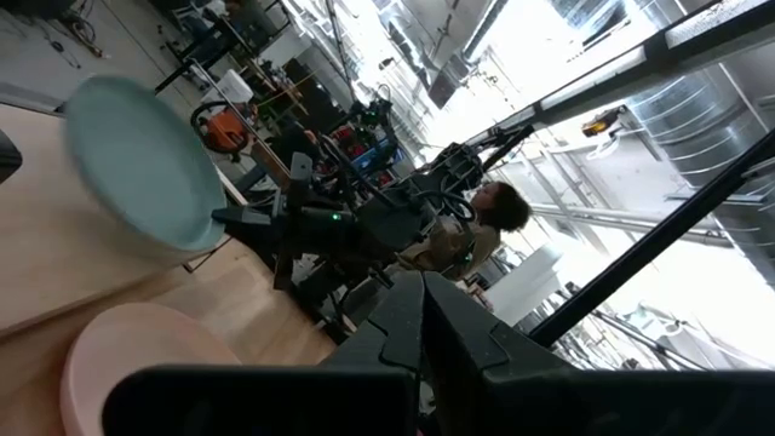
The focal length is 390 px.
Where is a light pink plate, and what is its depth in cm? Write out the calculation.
Pixel: (141, 334)
Edge pixels: (60, 394), (197, 324)
Size in the image = sqrt((197 - 60)**2 + (394 - 324)**2) = 154 px
Physical size ~ 14.1 cm
Depth = focal length * physical size / size in the image = 390 * 14.1 / 154 = 35.7 cm
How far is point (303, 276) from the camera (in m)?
0.756
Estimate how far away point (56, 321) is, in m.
0.323
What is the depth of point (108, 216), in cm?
38.5
